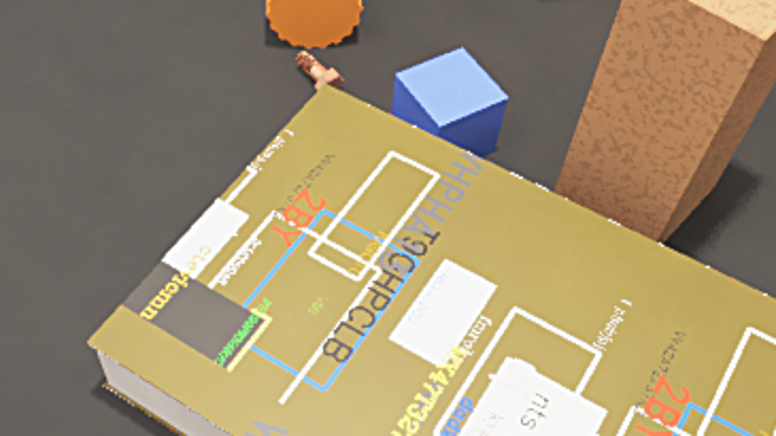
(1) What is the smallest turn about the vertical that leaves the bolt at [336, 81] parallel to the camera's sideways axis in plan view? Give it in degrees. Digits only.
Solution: 50
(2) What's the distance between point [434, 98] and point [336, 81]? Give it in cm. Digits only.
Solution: 6.4
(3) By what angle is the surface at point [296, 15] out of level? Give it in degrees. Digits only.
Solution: 90
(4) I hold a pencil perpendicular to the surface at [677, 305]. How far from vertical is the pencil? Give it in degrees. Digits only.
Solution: 0
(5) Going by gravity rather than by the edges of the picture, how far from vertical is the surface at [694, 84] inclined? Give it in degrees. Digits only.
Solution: 0
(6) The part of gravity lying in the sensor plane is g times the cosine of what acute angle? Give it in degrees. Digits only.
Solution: 52
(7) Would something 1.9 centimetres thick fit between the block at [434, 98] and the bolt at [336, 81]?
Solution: yes
